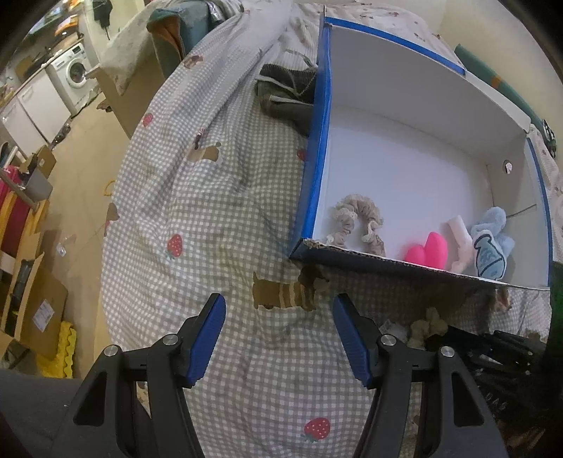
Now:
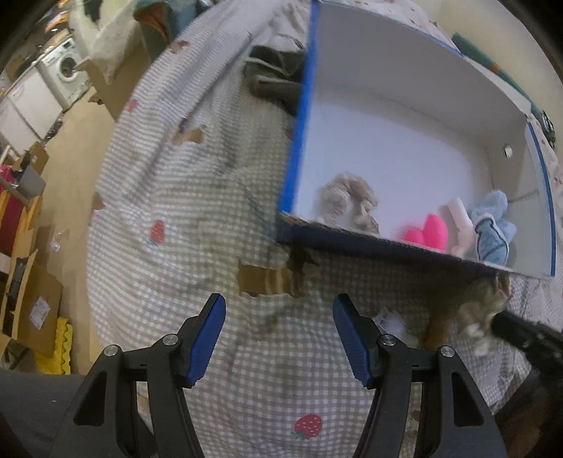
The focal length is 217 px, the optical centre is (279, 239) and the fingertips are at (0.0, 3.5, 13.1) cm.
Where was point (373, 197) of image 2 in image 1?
[378, 216]
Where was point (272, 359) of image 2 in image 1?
[285, 366]
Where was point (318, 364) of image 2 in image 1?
[327, 371]
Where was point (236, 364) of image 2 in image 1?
[251, 371]
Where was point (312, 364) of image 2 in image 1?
[322, 371]
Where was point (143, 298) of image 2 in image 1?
[160, 308]
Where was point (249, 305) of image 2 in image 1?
[264, 317]
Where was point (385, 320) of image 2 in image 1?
[388, 330]
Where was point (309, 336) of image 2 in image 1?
[319, 345]
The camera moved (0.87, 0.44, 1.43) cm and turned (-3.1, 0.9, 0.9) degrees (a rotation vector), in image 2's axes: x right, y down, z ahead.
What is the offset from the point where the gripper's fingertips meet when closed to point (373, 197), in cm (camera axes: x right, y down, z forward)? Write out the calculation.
In image 1: (378, 216)
Lens distortion: small
Corrected for the turn = (378, 216) rotated by (3.1, -0.9, -0.9) degrees = (374, 203)
Shift in y = 203 − 197 = 6 px, too small to triangulate
Depth by eye ≈ 19.6 cm
Right of the camera ≈ 9.2 cm
Down from the camera ≈ -4.2 cm
Offset = (right, down, depth) − fingertips = (9.2, -4.2, 19.6) − (0.0, 3.5, 13.1) = (9.2, -7.7, 6.5) cm
Is that point where the fingertips would close? no
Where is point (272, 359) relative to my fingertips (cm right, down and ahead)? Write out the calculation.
In image 1: (285, 366)
Lens distortion: too large to triangulate
Depth by eye ≈ 14.6 cm
Right of the camera ≈ -0.5 cm
Down from the camera ≈ 9.0 cm
Offset = (right, down, depth) − fingertips = (-0.5, 9.0, 14.6) − (0.0, 3.5, 13.1) = (-0.5, 5.5, 1.5) cm
Is that point where the fingertips would close? no
